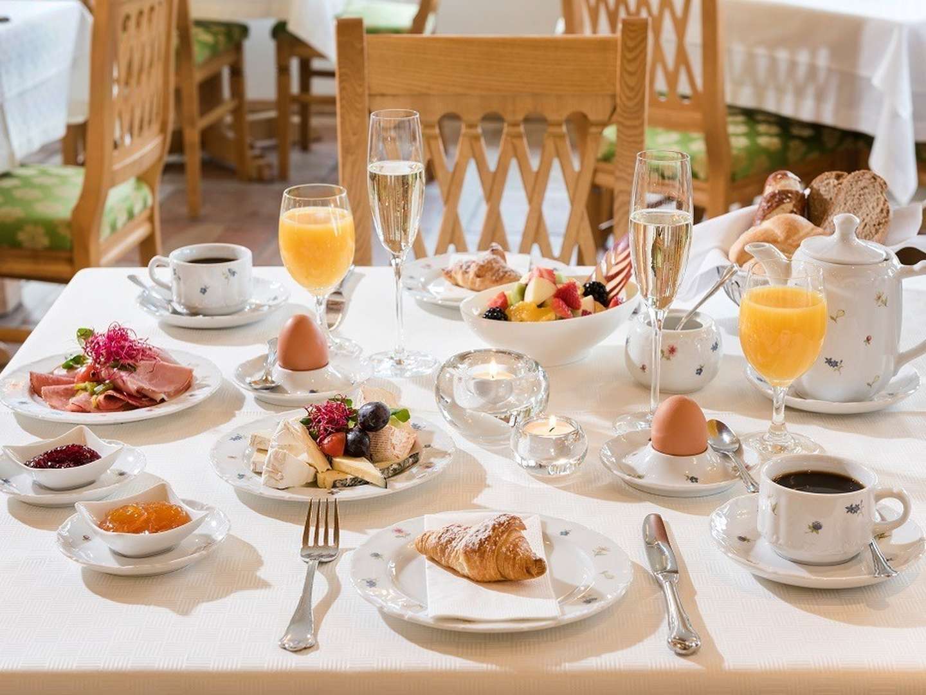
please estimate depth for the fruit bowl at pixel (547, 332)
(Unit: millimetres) It's about 1630 millimetres away.
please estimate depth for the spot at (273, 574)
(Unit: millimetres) It's about 1291 millimetres away.
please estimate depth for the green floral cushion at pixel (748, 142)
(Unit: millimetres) It's about 3259 millimetres away.
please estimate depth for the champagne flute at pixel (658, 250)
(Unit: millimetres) It's about 1479 millimetres away.
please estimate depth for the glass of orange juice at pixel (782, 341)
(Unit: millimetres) It's about 1453 millimetres away.
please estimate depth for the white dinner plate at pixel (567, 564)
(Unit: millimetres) It's about 1284 millimetres away.
